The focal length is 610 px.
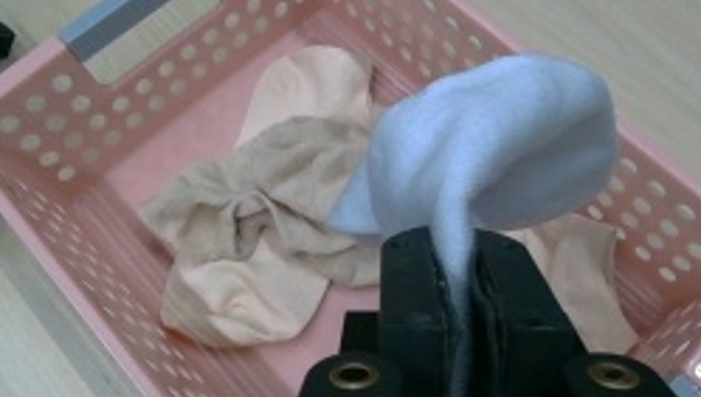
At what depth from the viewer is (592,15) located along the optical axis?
373mm

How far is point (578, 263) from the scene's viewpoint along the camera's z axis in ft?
0.949

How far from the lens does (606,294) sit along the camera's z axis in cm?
28.5

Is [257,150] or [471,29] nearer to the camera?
[471,29]

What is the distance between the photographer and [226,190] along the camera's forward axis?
317 mm

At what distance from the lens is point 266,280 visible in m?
0.310

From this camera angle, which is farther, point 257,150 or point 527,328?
point 257,150

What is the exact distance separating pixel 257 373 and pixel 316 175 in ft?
0.333

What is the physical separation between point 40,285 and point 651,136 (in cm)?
34.4

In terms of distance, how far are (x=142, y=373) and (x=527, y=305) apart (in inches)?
7.19

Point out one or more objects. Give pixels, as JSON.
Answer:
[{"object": "white sock", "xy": [505, 145]}]

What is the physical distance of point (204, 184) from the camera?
1.047ft

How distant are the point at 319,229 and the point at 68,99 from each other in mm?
135

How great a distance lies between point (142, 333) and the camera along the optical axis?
264mm

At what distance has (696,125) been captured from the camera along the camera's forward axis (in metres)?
0.336

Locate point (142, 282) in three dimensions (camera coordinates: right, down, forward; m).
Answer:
(-0.108, 0.045, 0.325)

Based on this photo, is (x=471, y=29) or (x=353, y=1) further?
(x=353, y=1)

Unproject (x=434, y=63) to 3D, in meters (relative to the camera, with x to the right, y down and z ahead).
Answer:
(0.045, -0.071, 0.328)
